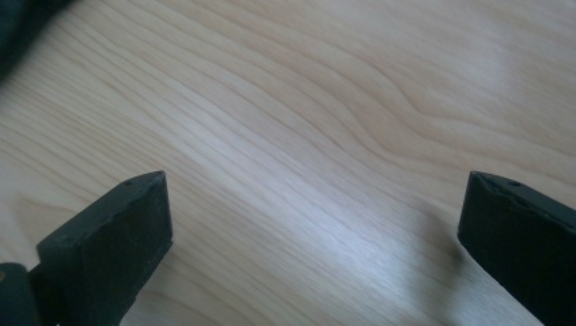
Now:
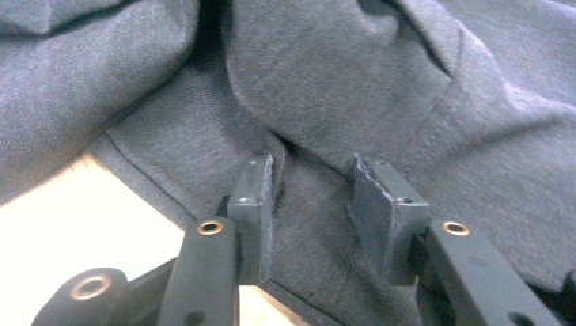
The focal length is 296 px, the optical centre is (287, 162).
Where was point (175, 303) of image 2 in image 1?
out of view
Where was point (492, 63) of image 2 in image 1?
out of view
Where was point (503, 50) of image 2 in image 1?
out of view
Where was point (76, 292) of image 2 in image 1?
out of view
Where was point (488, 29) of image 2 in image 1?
out of view
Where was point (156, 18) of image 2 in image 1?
out of view
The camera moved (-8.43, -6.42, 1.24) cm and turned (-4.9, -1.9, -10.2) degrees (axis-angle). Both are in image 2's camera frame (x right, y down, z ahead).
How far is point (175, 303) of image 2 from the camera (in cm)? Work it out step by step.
Same point in image 1: out of view, so can't triangulate
Depth by eye ~ 5.0 cm
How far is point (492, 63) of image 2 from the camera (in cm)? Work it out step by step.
Same point in image 1: out of view, so can't triangulate
Depth by eye ~ 12.2 cm
